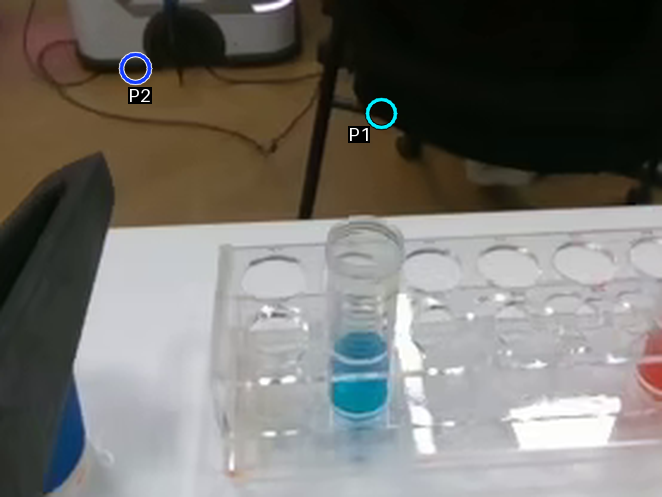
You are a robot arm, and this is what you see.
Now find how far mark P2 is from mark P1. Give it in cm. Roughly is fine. about 109 centimetres
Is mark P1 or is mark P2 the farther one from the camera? mark P2
